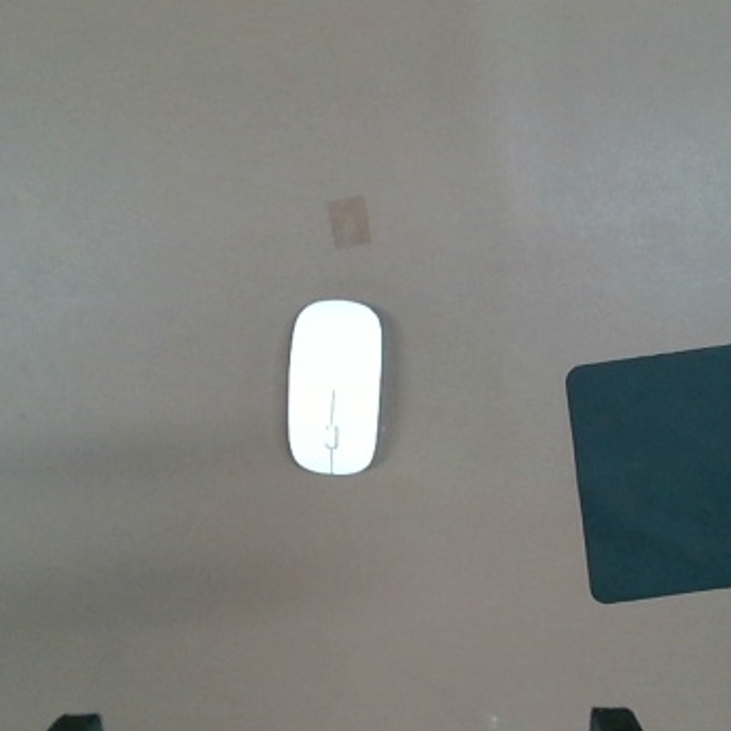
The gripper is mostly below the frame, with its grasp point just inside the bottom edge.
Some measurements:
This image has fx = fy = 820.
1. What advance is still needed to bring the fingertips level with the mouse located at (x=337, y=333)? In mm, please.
Looking down the gripper's axis, the fingertips are behind the mouse located at (x=337, y=333) by 368 mm.
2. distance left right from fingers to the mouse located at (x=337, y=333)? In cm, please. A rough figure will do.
Centering the tool tip on the mouse located at (x=337, y=333) calls for a sideways translation of 3 cm left.
